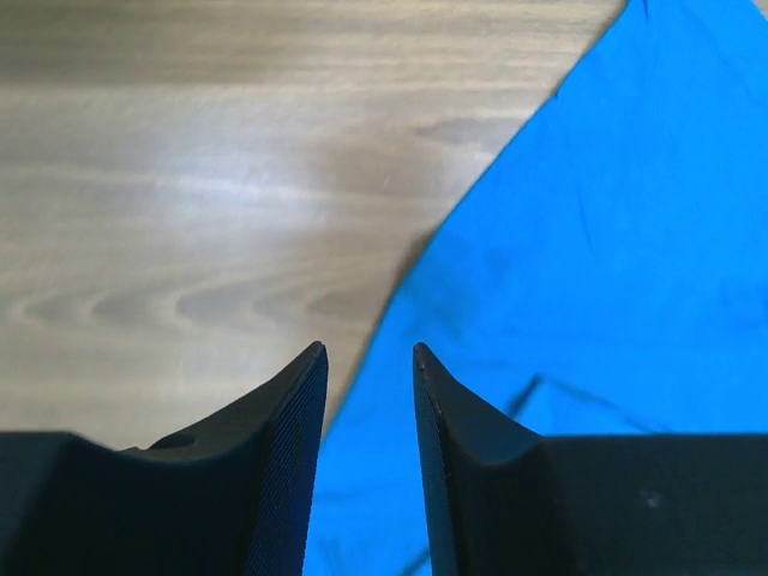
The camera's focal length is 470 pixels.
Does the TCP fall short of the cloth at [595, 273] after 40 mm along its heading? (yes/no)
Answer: Yes.
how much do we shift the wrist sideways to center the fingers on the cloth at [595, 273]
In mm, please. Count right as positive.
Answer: 103
